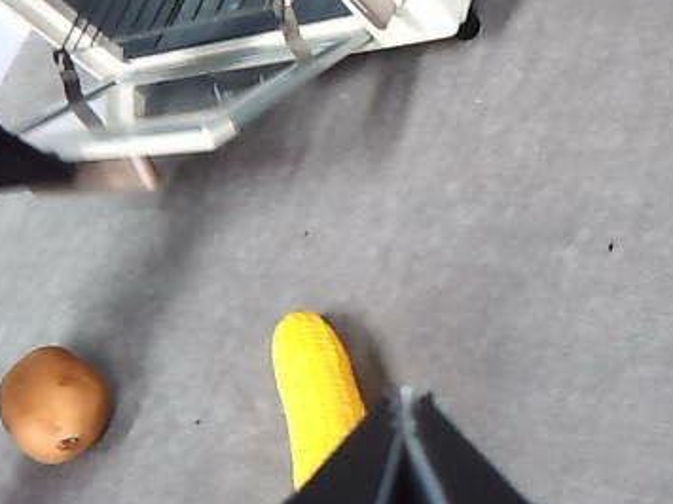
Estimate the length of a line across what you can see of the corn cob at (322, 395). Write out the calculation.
Real span ≈ 4.7 cm
Edges: (278, 403), (361, 389)
Span in the image = √((361 − 278)² + (403 − 389)²) = 84 px
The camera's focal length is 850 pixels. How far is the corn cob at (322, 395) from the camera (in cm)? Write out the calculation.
Distance from the camera = focal length × real span / span in the image = 850 × 4.7 / 84 = 47.6 cm
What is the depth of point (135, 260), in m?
0.649
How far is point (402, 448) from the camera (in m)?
0.109
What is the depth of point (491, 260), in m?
0.470
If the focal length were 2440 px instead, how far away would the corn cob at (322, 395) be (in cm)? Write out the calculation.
Distance from the camera = focal length × real span / span in the image = 2440 × 4.7 / 84 = 136.5 cm
